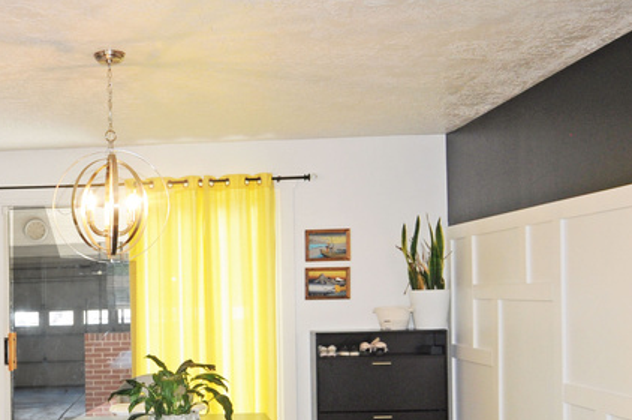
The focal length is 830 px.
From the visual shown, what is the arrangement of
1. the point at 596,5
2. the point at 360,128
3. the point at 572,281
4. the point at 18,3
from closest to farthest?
the point at 18,3
the point at 596,5
the point at 572,281
the point at 360,128

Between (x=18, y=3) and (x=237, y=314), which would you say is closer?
(x=18, y=3)

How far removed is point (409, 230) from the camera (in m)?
5.90

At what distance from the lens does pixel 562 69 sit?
4417 mm

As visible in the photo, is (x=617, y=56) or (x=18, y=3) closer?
(x=18, y=3)

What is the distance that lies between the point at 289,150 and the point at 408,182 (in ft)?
2.71

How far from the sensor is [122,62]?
3640 mm

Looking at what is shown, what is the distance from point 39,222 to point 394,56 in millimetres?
4980

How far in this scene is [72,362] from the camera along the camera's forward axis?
30.4ft

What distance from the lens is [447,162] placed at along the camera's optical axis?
598 centimetres

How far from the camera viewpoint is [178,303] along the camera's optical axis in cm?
556

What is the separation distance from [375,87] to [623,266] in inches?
57.7

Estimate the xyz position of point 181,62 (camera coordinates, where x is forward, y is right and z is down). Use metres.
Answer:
(3.72, -0.60, -0.65)

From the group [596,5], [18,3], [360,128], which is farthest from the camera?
[360,128]

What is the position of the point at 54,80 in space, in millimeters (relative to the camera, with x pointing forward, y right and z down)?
(3833, -1228, -615)

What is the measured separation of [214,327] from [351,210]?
1221 mm

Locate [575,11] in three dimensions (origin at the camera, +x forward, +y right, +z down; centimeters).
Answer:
(351, 94, -73)

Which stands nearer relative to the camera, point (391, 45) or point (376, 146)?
point (391, 45)

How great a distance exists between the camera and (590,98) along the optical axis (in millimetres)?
4179

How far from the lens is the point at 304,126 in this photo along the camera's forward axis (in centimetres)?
537

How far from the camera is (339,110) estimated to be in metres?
4.95

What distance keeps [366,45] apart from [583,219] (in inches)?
51.1

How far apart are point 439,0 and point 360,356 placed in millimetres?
2776
